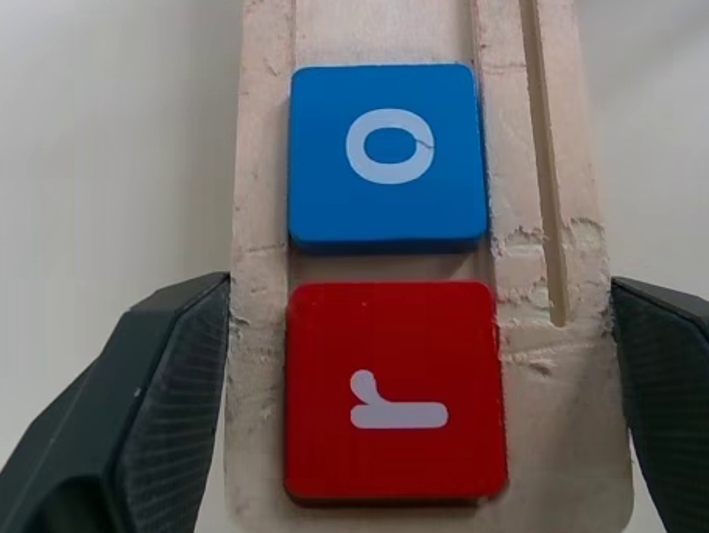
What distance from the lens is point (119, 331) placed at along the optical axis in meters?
0.075

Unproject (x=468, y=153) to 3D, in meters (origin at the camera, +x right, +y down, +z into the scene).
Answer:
(0.019, -0.019, 0.102)

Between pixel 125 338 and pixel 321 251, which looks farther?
pixel 321 251

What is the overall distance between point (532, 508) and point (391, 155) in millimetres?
59

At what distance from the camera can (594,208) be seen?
101 mm

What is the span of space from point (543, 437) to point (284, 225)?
5.3 cm

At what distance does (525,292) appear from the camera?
0.097 m

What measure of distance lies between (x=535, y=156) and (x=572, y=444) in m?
0.047

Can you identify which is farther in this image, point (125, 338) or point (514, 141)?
point (514, 141)

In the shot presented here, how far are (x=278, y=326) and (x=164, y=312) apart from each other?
0.024 m

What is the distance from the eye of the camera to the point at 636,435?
86mm

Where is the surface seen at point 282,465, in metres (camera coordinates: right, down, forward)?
(-0.011, 0.029, 0.091)

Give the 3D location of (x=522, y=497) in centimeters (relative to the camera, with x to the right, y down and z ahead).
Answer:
(2.4, 3.4, 8.9)

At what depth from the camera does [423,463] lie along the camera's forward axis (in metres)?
0.087

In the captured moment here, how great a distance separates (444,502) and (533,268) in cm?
3.8

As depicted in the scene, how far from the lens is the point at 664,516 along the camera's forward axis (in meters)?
0.079

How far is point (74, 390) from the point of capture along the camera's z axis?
0.066 m

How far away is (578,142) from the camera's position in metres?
0.105

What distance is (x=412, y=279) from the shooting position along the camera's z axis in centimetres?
10.1

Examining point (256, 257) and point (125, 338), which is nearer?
point (125, 338)
